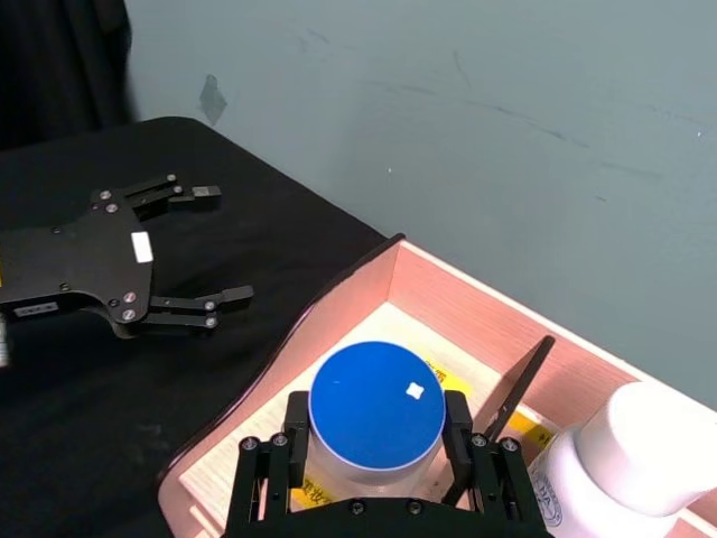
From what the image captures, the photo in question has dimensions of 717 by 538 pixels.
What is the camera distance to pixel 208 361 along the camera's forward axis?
0.359 m

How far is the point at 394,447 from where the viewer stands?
15.0cm

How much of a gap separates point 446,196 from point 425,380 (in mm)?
315

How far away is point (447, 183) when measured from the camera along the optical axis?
440 millimetres

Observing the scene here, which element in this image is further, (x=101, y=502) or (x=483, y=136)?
(x=483, y=136)

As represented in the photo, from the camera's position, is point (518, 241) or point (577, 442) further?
point (518, 241)

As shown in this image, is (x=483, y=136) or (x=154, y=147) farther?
(x=154, y=147)

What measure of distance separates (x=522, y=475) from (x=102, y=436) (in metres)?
0.287

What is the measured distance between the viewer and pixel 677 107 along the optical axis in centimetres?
29.1

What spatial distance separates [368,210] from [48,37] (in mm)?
585

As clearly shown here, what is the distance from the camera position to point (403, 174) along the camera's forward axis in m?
0.473

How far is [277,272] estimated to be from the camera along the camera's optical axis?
451mm

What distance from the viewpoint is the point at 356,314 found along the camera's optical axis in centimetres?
28.7

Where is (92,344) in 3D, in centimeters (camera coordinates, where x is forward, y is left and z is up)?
(35.9, 21.6, -6.2)

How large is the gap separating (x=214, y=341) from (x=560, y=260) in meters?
0.312

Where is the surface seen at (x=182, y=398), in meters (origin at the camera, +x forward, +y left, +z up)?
(0.332, 0.131, -0.098)

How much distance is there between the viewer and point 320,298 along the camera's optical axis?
0.785 ft

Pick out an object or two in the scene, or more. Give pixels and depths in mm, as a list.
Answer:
- bottle (644,447): 131 mm
- jar (378,405): 158 mm
